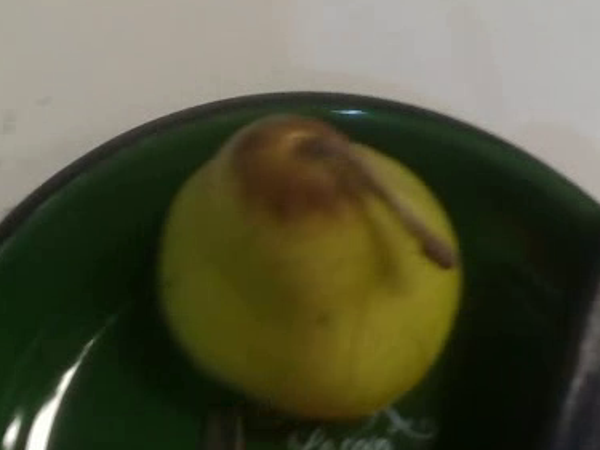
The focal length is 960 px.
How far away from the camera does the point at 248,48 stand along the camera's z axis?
0.317 m

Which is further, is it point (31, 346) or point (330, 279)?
point (31, 346)

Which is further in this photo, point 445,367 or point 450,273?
point 445,367

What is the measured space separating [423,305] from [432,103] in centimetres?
10.6

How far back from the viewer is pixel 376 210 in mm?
210

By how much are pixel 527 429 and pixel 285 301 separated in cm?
7.4

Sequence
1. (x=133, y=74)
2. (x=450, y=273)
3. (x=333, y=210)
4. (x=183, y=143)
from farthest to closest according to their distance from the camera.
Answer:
(x=133, y=74), (x=183, y=143), (x=450, y=273), (x=333, y=210)

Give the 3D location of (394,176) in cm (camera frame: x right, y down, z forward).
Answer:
(2.4, -1.2, 24.4)

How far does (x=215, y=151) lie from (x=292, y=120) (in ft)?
0.233

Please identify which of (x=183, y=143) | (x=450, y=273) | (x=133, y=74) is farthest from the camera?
(x=133, y=74)

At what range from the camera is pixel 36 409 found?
261 mm

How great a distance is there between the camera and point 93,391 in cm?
26.8

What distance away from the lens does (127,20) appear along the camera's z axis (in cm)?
31.3

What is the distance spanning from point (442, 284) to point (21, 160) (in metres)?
0.134

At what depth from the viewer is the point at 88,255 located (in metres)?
0.269

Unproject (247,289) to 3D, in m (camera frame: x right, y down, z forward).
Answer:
(-0.012, 0.015, 0.221)

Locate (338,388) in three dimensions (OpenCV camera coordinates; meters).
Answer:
(0.009, 0.040, 0.233)

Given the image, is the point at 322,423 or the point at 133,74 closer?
the point at 322,423

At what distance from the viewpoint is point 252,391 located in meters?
0.244

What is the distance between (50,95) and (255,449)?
0.125 meters

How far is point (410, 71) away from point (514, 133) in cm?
4.0

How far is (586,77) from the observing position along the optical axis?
0.334 m

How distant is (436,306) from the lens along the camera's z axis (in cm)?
23.8
